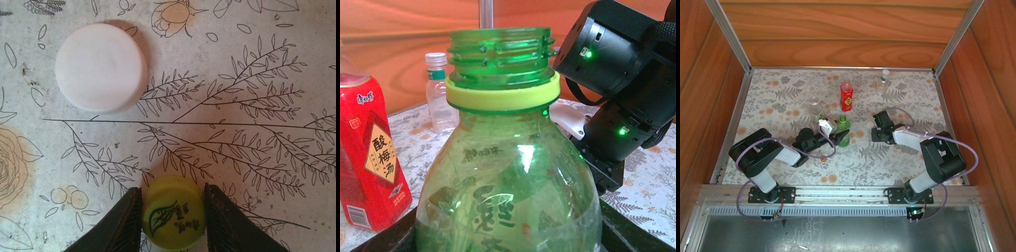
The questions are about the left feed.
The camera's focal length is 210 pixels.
[request] Give me the depth of the worktop at (x=251, y=62). Reply in plain English.
[reply] The depth is 9.6 centimeters.
[request] How wide do my fingers need to spread to hold the white cap at (x=100, y=67)? Reply in plain English.
[reply] 4.0 centimeters, roughly.
